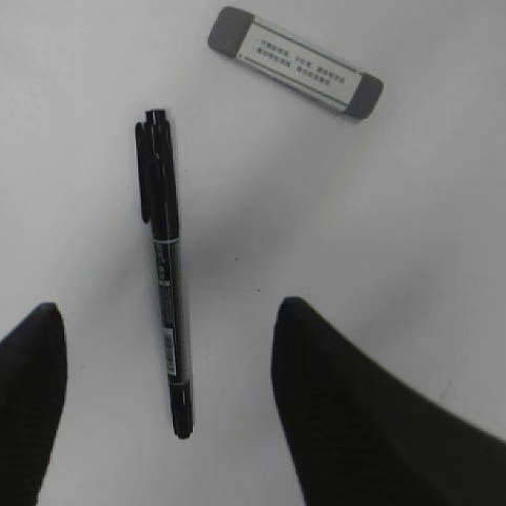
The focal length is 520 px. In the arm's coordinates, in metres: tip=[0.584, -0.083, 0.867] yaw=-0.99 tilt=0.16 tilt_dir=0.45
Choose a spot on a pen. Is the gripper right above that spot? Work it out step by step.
Pen: at (153, 134)
Spot straight below the gripper: (164, 240)
Error right in the picture: about -0.003 m
Error up in the picture: about 0.041 m
Picture right, in the arm's axes = (cos(yaw), sin(yaw)) = (cos(-0.99), sin(-0.99)) = (0.549, -0.836)
Picture up, in the arm's axes = (-sin(yaw), cos(yaw)) = (0.836, 0.549)
Move = error right * picture right + error up * picture up = -0.003 * (0.549, -0.836) + 0.041 * (0.836, 0.549) = (0.033, 0.025) m
Goal = tip + move = (0.584, -0.083) + (0.033, 0.025) = (0.617, -0.058) m
Distance to move = sqrt(0.033^2 + 0.025^2) = 0.041 m
Lined up (within 0.02 m)? 0.041 >= 0.02, so no
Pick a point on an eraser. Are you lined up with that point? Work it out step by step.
Eraser: at (245, 37)
Spot straight below the gripper: (164, 240)
Error right in the picture: about 0.030 m
Error up in the picture: about 0.075 m
Picture right, in the arm's axes = (cos(yaw), sin(yaw)) = (cos(-0.99), sin(-0.99)) = (0.549, -0.836)
Picture up, in the arm's axes = (-sin(yaw), cos(yaw)) = (0.836, 0.549)
Move = error right * picture right + error up * picture up = 0.030 * (0.549, -0.836) + 0.075 * (0.836, 0.549) = (0.079, 0.016) m
Goal = tip + move = (0.584, -0.083) + (0.079, 0.016) = (0.663, -0.067) m
Distance to move = sqrt(0.079^2 + 0.016^2) = 0.081 m
Lined up (within 0.02 m)? 0.081 >= 0.02, so no
